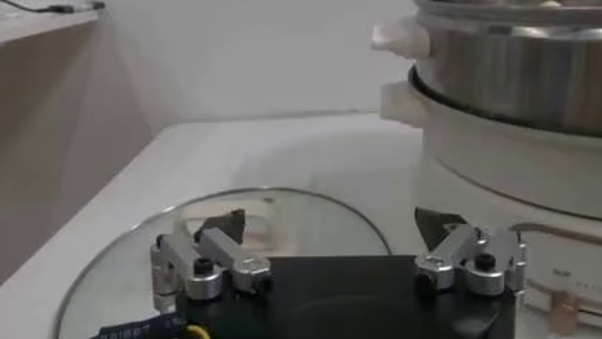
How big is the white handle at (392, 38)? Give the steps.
True span ≈ 4.5 cm
Opposite edges: (372, 38), (429, 38)
Span in pixels = 429 − 372 = 57 px
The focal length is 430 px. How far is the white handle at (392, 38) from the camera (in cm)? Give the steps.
Distance from the camera = focal length × true span ÷ span in pixels = 430 × 4.5 ÷ 57 = 33.9 cm
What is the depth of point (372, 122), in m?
0.69
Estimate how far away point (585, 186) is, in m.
0.26
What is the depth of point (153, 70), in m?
0.74
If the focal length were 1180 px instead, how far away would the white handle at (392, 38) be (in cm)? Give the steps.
Distance from the camera = focal length × true span ÷ span in pixels = 1180 × 4.5 ÷ 57 = 93.2 cm
